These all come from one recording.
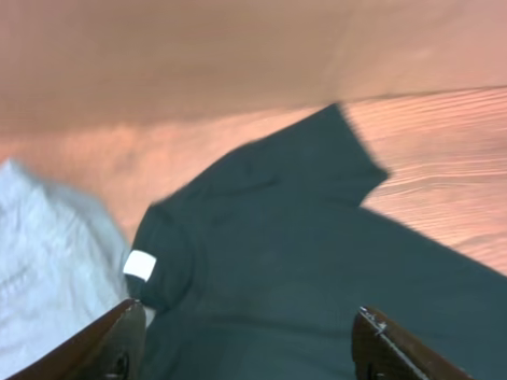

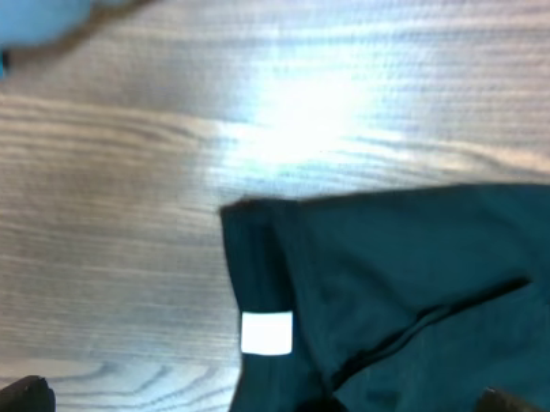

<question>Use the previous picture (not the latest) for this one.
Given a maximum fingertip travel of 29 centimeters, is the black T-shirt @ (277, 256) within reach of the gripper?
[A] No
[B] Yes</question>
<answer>[A] No</answer>
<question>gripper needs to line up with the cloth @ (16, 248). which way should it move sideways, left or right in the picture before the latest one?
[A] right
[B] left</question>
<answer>[B] left</answer>
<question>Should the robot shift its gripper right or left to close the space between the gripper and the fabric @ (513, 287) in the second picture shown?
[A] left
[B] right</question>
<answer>[B] right</answer>
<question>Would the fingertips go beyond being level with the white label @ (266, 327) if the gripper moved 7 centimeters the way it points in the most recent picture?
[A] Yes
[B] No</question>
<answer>[B] No</answer>
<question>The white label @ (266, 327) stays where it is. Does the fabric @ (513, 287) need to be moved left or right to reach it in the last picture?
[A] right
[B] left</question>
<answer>[B] left</answer>
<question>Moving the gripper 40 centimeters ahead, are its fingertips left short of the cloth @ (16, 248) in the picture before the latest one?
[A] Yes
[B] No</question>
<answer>[B] No</answer>
